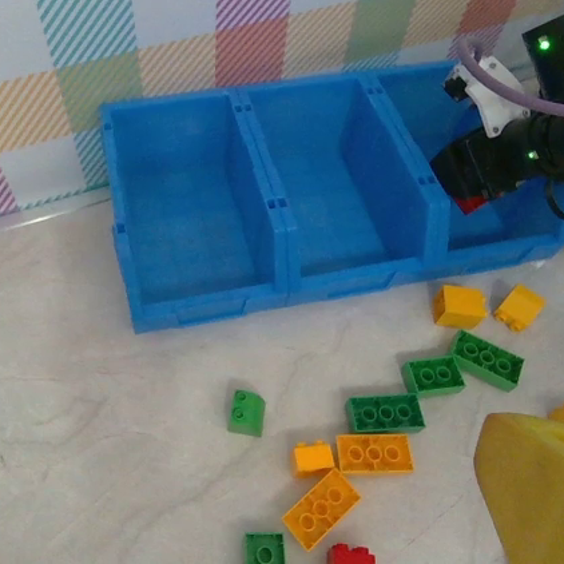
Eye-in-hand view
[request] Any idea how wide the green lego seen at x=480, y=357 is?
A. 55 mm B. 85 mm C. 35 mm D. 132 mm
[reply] C
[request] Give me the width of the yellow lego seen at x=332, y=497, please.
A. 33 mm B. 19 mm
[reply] A
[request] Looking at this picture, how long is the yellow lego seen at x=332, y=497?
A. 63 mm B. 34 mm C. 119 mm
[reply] A
